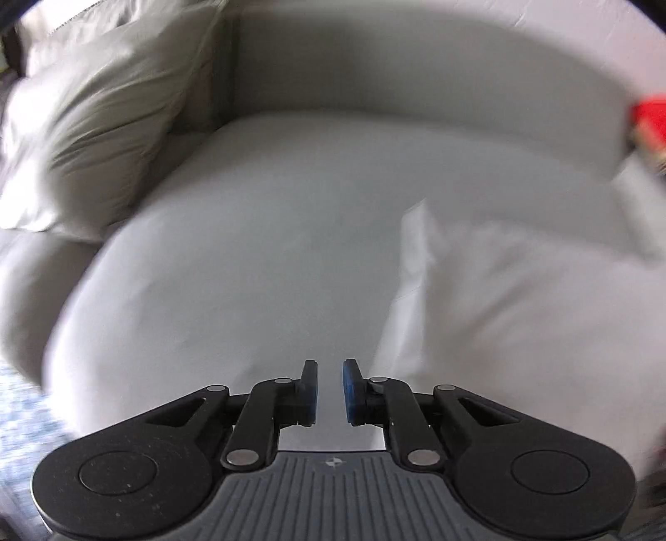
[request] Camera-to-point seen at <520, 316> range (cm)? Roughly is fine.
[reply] 28
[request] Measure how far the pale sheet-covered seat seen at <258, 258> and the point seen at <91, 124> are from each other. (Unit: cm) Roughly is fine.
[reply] 41
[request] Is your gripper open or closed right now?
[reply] Open, with a narrow gap
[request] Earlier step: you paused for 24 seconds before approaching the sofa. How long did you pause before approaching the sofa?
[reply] I paused for 24 seconds before approaching the sofa.
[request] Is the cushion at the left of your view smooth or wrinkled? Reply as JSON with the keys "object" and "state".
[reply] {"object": "left cushion", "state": "wrinkled"}
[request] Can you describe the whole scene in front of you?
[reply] I'm looking at a grey sofa with a wrinkled pale cushion at the left and a soft white item lying on the right. A small part of something red shows at the right edge, and a blue-and-white patterned surface is visible at the lower left. My two black gripper fingers are at the bottom of the view.
